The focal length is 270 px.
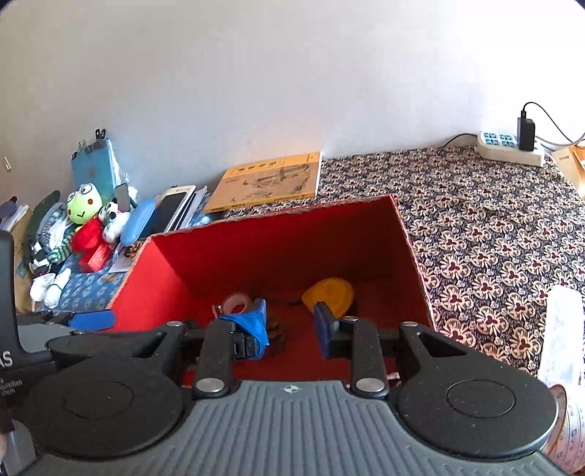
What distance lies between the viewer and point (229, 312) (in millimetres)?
327

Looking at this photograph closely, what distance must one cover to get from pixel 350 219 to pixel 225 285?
0.612 feet

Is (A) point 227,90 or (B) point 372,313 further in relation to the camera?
(A) point 227,90

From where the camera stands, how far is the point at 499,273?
266mm

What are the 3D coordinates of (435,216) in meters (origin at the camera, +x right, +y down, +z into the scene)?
(0.219, -0.032, 0.376)

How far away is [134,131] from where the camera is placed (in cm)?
62.9

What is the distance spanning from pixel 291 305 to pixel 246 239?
9.7 cm

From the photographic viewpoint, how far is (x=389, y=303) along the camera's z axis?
28.5 cm

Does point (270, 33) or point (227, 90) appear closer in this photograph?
point (270, 33)

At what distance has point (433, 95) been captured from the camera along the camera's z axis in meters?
0.468

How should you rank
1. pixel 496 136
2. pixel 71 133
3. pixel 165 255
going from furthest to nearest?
1. pixel 71 133
2. pixel 496 136
3. pixel 165 255

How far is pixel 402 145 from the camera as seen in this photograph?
56.1 centimetres

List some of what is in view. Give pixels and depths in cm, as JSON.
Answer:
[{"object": "open red box", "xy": [154, 278], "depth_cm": 29.5}, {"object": "yellow tape measure", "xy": [329, 291], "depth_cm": 29.7}, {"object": "power strip", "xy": [508, 148], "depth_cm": 40.6}]

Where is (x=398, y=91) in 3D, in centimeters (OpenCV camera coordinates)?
(22.4, -30.7, 48.3)

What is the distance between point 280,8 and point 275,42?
0.079 metres

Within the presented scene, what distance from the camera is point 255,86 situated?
529 millimetres

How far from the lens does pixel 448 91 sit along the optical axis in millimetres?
453

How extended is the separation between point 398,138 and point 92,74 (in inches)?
33.56
